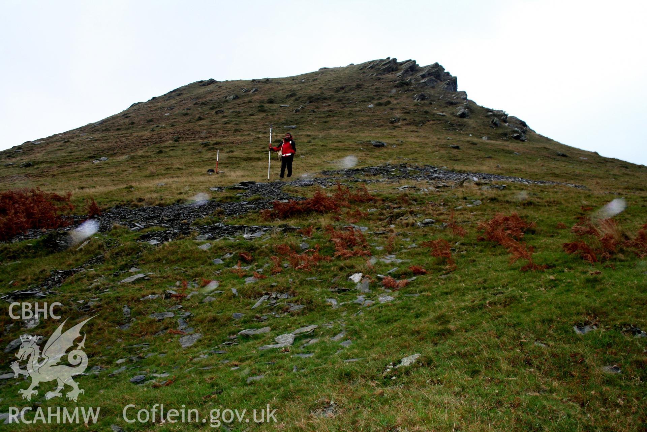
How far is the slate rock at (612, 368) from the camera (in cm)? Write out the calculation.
Edges: (602, 370), (620, 369)
True span: about 31.2 cm
Apparent span = sqrt((620 - 602)^2 + (370 - 369)^2) = 18 px
Focal length: about 360 px
Distance = focal length * true span / apparent span = 360 * 31.2 / 18 = 624.0 cm
